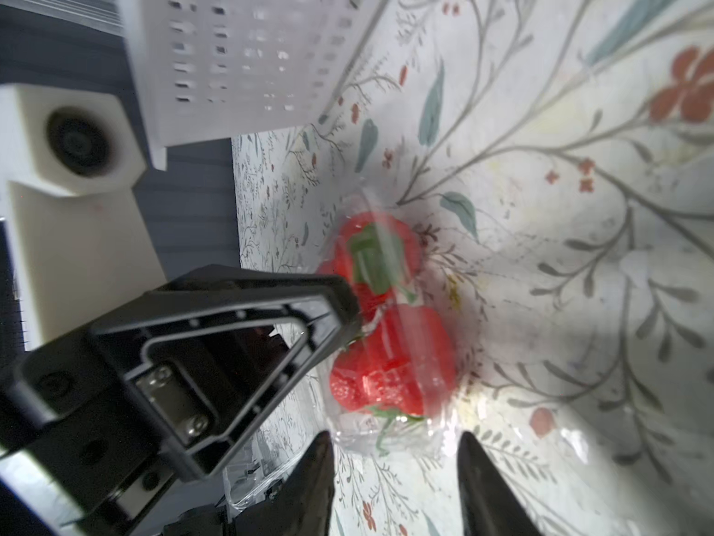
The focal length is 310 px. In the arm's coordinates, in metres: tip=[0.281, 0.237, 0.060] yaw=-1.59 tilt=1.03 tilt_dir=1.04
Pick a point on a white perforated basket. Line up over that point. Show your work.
White perforated basket: at (237, 66)
Where the gripper would land: (491, 411)
Offset right in the image ~ -0.094 m
Offset up in the image ~ 0.141 m
Image right, in the arm's axes = (cos(yaw), sin(yaw)) = (cos(-1.59), sin(-1.59)) = (-0.019, -1.000)
Image up, in the arm's axes = (-sin(yaw), cos(yaw)) = (1.000, -0.019)
Move = offset right * image right + offset up * image up = -0.094 * (-0.019, -1.000) + 0.141 * (1.000, -0.019) = (0.143, 0.091) m
Goal = tip + move = (0.281, 0.237) + (0.143, 0.091) = (0.424, 0.328) m
Length of the move = sqrt(0.143**2 + 0.091**2) = 0.169 m
Lined up to begin with (within 0.02 m)? 0.169 >= 0.02, so no
